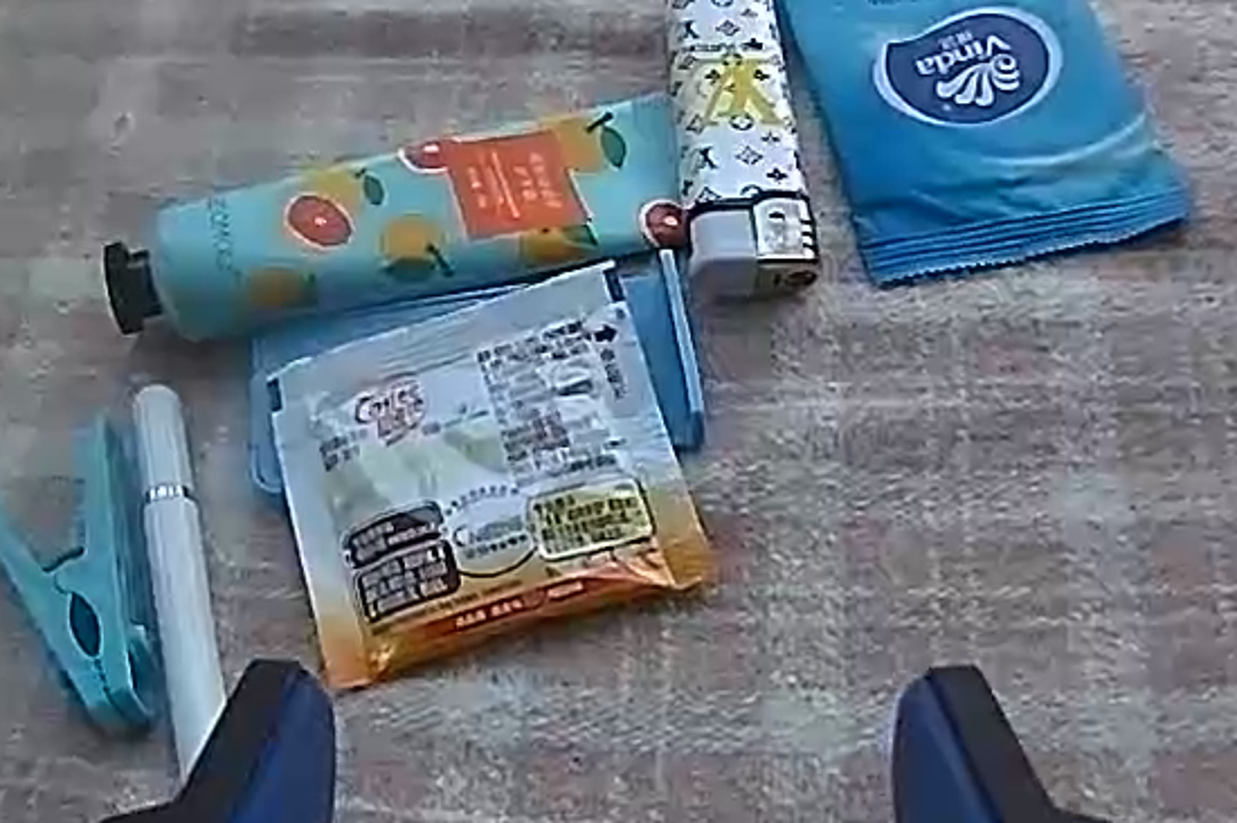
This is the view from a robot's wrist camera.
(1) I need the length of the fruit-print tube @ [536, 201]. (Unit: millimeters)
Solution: 110 millimeters
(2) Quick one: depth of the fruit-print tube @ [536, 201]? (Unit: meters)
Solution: 0.257 meters
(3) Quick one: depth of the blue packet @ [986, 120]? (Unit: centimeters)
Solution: 26.7 centimeters
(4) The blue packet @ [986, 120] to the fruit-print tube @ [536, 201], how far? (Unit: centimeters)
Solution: 9.1 centimeters
